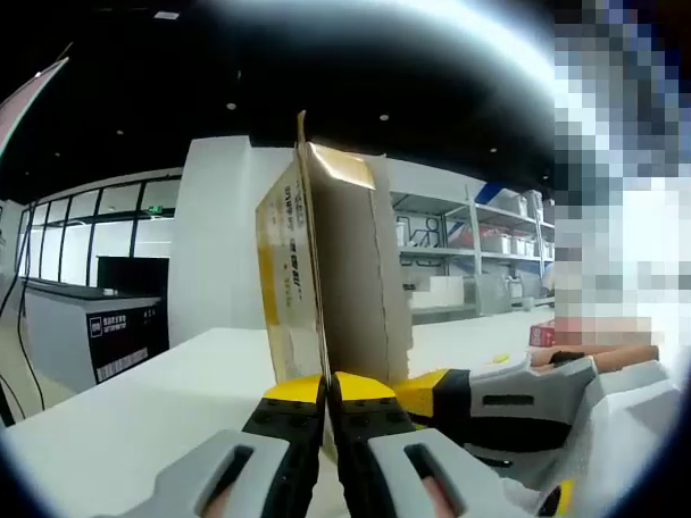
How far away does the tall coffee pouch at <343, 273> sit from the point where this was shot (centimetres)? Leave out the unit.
15.3
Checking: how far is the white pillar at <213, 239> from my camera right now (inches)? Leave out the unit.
84.5
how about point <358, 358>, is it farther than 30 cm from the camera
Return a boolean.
False
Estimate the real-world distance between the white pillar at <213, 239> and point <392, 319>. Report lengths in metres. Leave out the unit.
2.418
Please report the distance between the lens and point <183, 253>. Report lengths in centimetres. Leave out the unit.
204.4
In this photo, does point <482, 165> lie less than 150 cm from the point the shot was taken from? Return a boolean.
False
